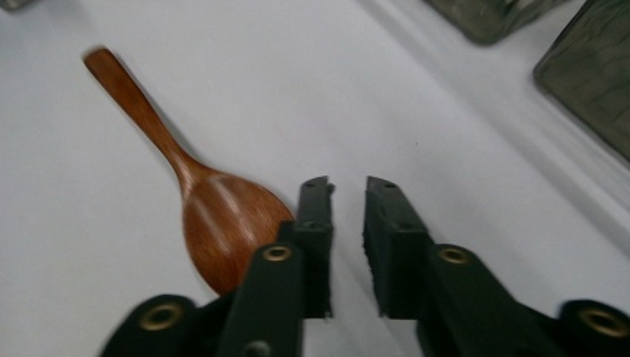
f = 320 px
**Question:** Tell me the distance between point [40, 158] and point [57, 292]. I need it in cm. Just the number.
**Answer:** 7.3

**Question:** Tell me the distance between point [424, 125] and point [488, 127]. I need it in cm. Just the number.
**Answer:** 2.9

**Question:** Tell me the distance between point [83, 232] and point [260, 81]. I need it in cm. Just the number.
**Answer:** 11.1

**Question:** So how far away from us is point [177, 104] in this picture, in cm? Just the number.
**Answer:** 17.1

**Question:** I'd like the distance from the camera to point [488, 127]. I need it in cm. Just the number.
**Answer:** 14.8

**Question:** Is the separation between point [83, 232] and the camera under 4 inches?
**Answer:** No

